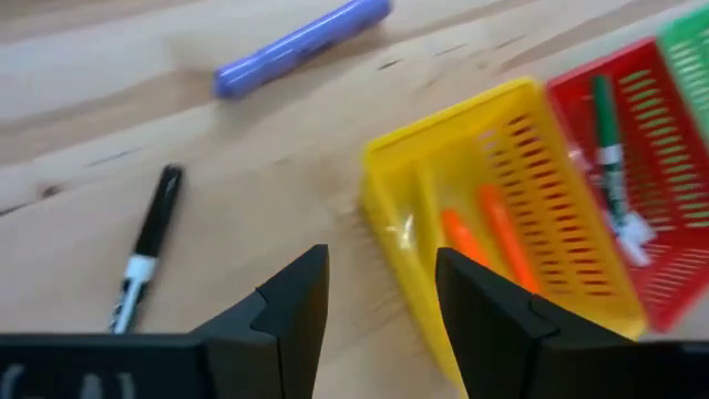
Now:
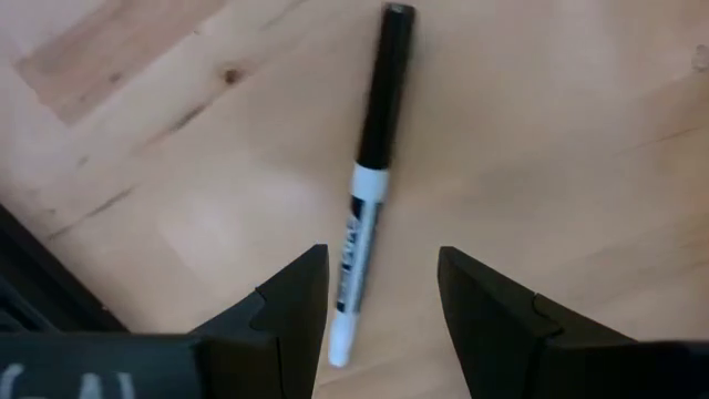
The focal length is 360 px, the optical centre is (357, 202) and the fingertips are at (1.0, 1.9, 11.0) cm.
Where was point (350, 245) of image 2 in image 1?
[115, 317]
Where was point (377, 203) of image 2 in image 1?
[143, 284]
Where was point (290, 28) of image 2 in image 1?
[103, 170]
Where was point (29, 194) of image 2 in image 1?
out of view
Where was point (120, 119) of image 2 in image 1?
out of view
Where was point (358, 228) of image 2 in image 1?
[123, 301]
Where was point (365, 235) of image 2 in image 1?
[128, 307]
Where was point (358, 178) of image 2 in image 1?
[129, 265]
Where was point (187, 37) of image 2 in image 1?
[23, 163]
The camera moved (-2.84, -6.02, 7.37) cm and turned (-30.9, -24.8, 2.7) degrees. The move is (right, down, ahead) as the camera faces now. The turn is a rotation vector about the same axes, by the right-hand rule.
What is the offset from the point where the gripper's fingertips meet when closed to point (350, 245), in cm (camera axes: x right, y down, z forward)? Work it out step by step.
Match in image 1: (115, 317)
Lens distortion: small
With the camera's turn undone = (115, 317) rotated by (30.9, 24.8, -2.7) degrees = (305, 119)
Parallax in y = 119 - 245 = -126 px
Pixels from centre = 119 - 202 = -83 px
Depth = (focal length * move down - pixels from centre * move ahead) / parallax = (360 * (-6.02) - (-83) * 7.37) / (-126) = (-2167.2 - (-611.71)) / (-126) = -1555.49 / (-126) = 12.3 cm
Right of the camera = (x - centre x) * depth / focal length = (350 - 357) * 12.3 / 360 = -0.2 cm
Down from the camera = (y - centre y) * depth / focal length = (245 - 202) * 12.3 / 360 = 1.5 cm
Offset = (right, down, depth) - fingertips = (-0.2, 1.5, 12.3) - (1.0, 1.9, 11.0) = (-1.2, -0.4, 1.3) cm
Between the fingers? maybe
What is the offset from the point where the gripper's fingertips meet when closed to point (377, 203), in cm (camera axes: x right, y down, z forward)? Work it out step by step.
Match in image 1: (143, 284)
Lens distortion: small
With the camera's turn undone = (143, 284) rotated by (30.9, 24.8, -2.7) degrees = (319, 89)
Parallax in y = 89 - 203 = -114 px
Pixels from centre = 89 - 202 = -113 px
Depth = (focal length * move down - pixels from centre * move ahead) / parallax = (360 * (-6.02) - (-113) * 7.37) / (-114) = (-2167.2 - (-832.81)) / (-114) = -1334.39 / (-114) = 11.7 cm
Right of the camera = (x - centre x) * depth / focal length = (377 - 357) * 11.7 / 360 = 0.7 cm
Down from the camera = (y - centre y) * depth / focal length = (203 - 202) * 11.7 / 360 = 0.0 cm
Offset = (right, down, depth) - fingertips = (0.7, 0.0, 11.7) - (1.0, 1.9, 11.0) = (-0.3, -1.9, 0.7) cm
Between the fingers? maybe
